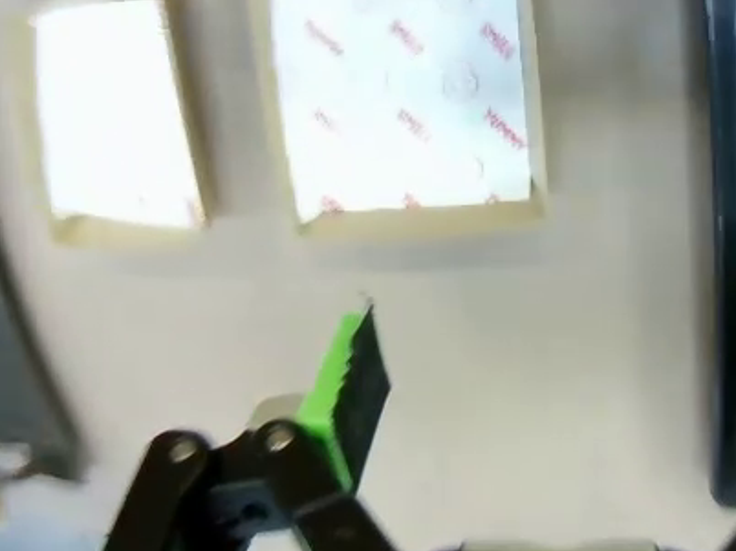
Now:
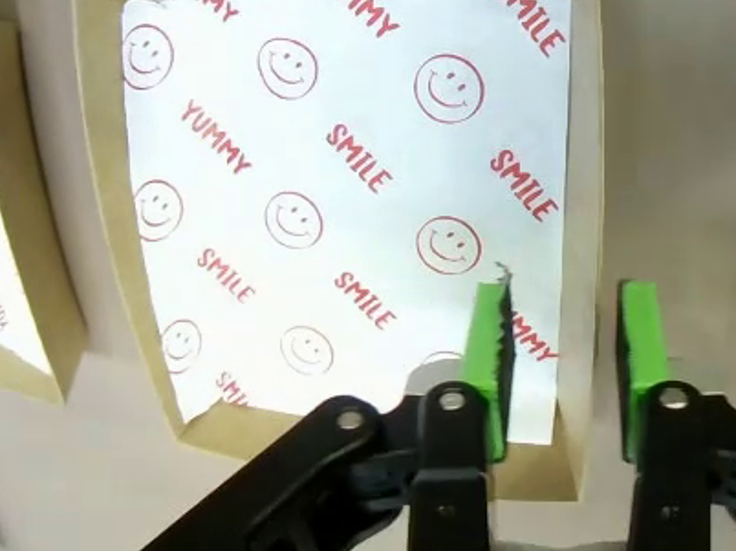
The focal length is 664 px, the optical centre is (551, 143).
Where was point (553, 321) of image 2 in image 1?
[522, 125]
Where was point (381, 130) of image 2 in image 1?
[419, 21]
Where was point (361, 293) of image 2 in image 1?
[413, 124]
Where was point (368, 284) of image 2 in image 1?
[416, 117]
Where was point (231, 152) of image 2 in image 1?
[331, 45]
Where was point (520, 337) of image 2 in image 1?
[505, 134]
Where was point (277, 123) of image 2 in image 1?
[360, 25]
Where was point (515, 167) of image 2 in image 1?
[492, 31]
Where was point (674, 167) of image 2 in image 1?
[577, 23]
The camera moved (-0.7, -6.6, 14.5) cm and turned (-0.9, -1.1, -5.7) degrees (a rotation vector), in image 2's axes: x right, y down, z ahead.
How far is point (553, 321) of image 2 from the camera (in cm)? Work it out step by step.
In image 1: (522, 125)
Lens distortion: small
Corrected for the turn = (522, 125) rotated by (0.9, 1.1, 5.7) degrees = (537, 112)
Parallax in y = 112 - 321 = -209 px
Pixels from centre = 112 - 143 = -31 px
Depth = (focal length * move down - pixels from centre * move ahead) / parallax = (664 * (-6.6) - (-31) * 14.5) / (-209) = (-4382.4 - (-449.5)) / (-209) = -3932.9 / (-209) = 18.8 cm
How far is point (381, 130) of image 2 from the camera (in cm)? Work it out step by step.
In image 1: (419, 21)
Lens distortion: small
Corrected for the turn = (419, 21) rotated by (0.9, 1.1, 5.7) degrees = (445, -1)
Parallax in y = -1 - 130 = -131 px
Pixels from centre = -1 - 143 = -144 px
Depth = (focal length * move down - pixels from centre * move ahead) / parallax = (664 * (-6.6) - (-144) * 14.5) / (-131) = (-4382.4 - (-2088)) / (-131) = -2294.4 / (-131) = 17.5 cm
